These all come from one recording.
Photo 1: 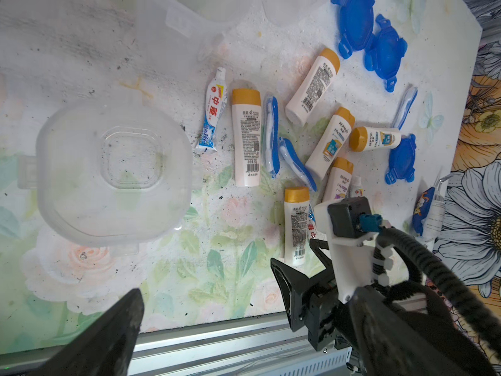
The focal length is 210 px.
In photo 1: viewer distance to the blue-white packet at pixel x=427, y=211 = 20.2 in.
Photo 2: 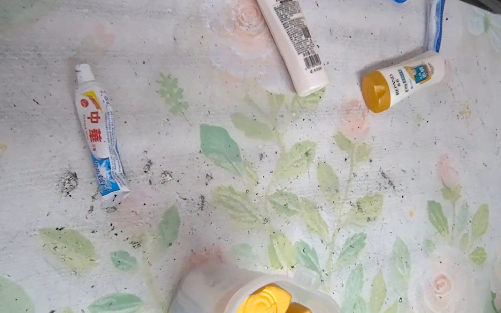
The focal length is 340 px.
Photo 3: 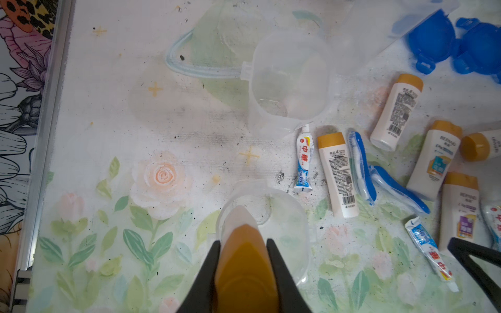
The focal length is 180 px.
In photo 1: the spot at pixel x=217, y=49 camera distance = 10.3 in.
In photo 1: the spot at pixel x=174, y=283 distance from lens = 11.0 in.
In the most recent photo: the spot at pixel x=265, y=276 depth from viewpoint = 2.5 in.
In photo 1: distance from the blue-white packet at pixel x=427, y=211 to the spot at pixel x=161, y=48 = 24.9 in.
